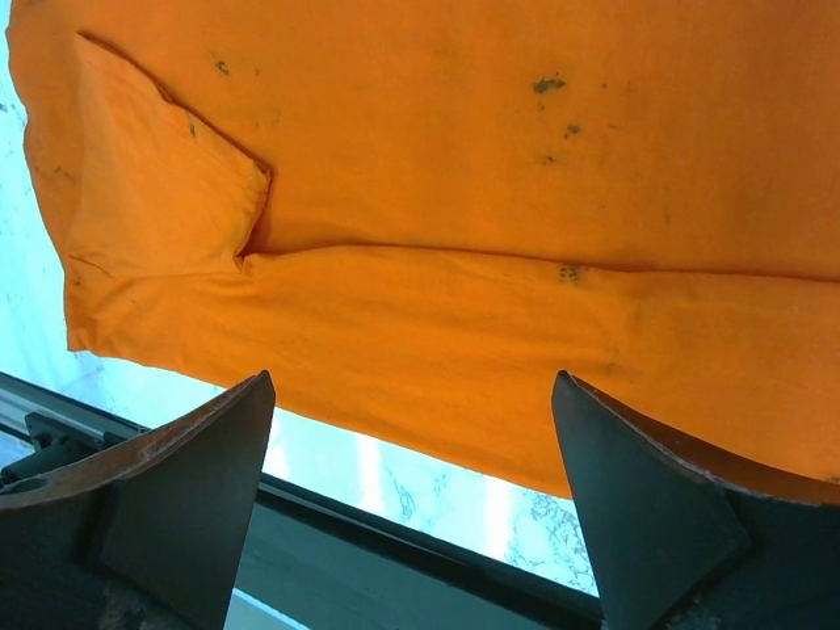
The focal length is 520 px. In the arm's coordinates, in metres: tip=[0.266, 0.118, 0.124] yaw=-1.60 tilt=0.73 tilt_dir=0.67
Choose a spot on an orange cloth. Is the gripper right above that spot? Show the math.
Orange cloth: at (520, 193)
Going straight down, the gripper lands at: (530, 292)
Offset right in the image ≈ -0.008 m
Offset up in the image ≈ 0.045 m
Image right, in the arm's axes = (cos(yaw), sin(yaw)) = (cos(-1.60), sin(-1.60)) = (-0.029, -1.000)
Image up, in the arm's axes = (-sin(yaw), cos(yaw)) = (1.000, -0.029)
Move = offset right · image right + offset up · image up = -0.008 · (-0.029, -1.000) + 0.045 · (1.000, -0.029) = (0.045, 0.007) m
Goal = tip + move = (0.266, 0.118) + (0.045, 0.007) = (0.311, 0.125) m
Length of the move = √(0.045² + 0.007²) = 0.046 m
Lined up (within 0.02 m)? 0.046 ≥ 0.02, so no
